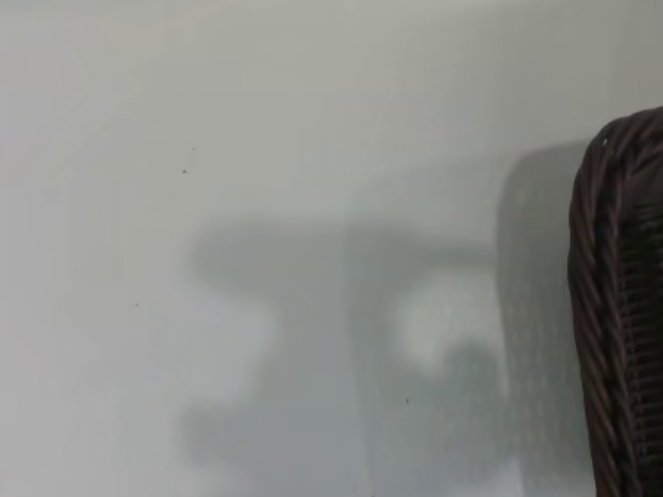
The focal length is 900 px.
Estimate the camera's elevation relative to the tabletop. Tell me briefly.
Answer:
The camera is at 398 mm.
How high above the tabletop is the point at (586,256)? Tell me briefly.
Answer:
Its height is 99 mm.
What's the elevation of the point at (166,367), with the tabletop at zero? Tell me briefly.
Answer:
Its height is 0 mm.
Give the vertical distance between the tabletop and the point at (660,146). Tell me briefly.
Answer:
It's 99 mm up.
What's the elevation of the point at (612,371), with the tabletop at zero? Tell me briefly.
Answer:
It's 100 mm up.
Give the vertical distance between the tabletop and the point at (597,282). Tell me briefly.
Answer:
Its height is 100 mm.
